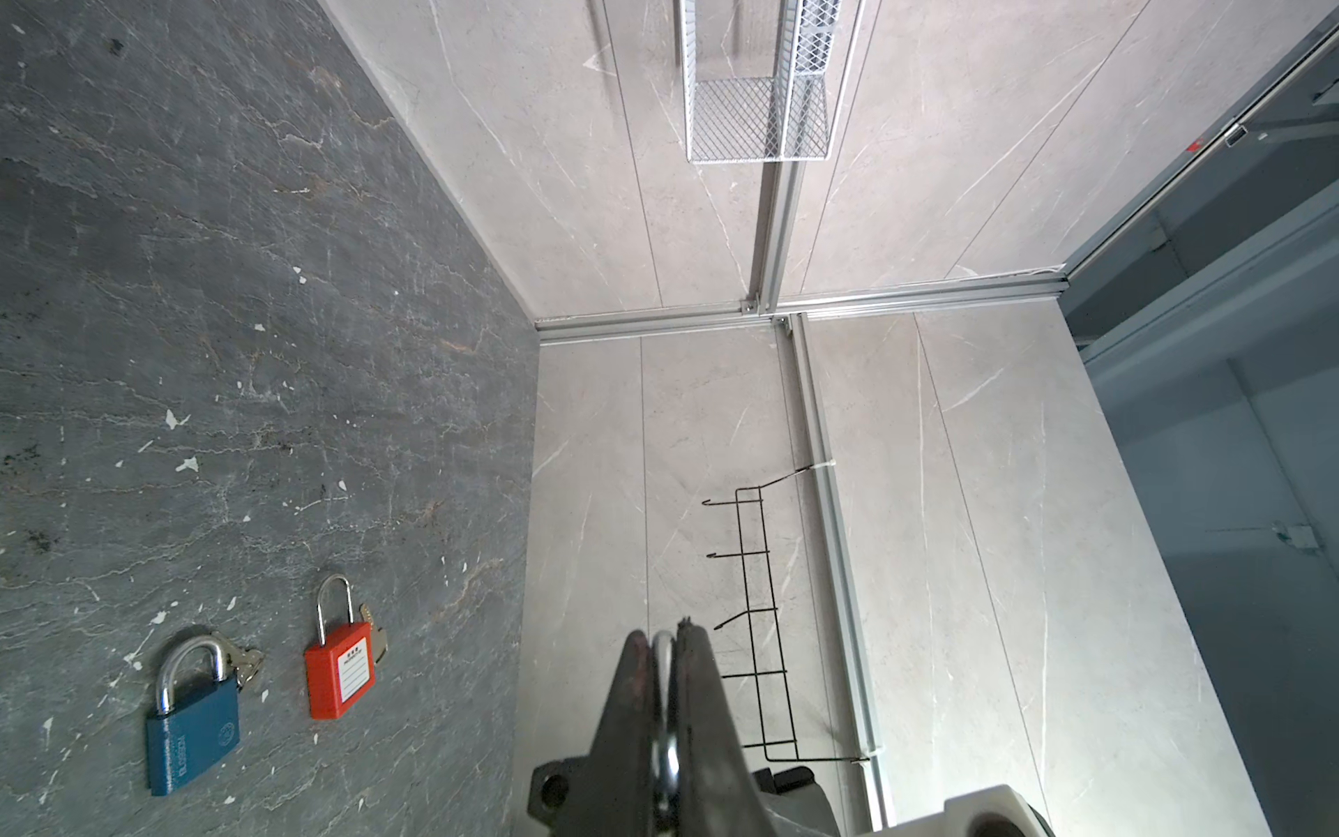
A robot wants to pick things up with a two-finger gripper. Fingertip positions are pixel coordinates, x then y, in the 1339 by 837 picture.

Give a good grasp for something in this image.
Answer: [[116, 742], [251, 667]]

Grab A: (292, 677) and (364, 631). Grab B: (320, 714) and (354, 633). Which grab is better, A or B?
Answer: A

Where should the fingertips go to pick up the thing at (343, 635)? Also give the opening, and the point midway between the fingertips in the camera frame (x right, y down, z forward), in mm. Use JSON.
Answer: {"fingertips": [[306, 743], [364, 611]], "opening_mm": 82, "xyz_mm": [-241, 187, 340]}

